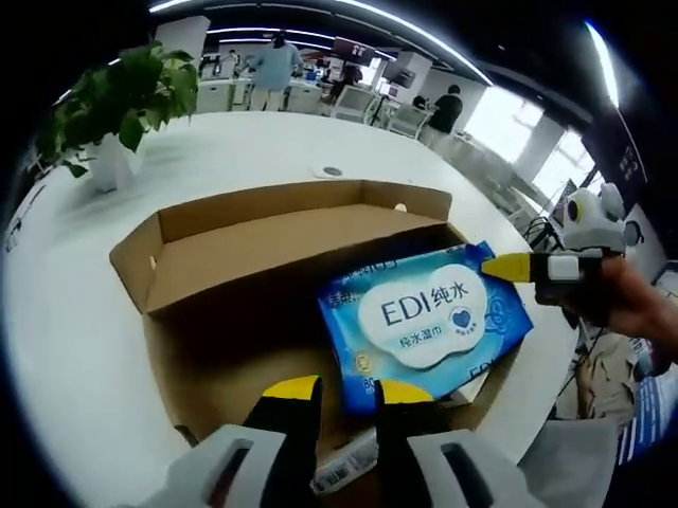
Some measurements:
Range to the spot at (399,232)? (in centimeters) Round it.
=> 19 cm
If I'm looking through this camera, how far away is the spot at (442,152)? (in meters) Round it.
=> 3.13 m
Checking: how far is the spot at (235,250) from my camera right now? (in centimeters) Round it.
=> 15 cm
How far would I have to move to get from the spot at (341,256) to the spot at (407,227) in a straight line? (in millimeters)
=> 80 mm
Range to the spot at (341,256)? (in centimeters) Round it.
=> 16 cm
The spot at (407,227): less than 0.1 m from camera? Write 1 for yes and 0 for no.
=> 0
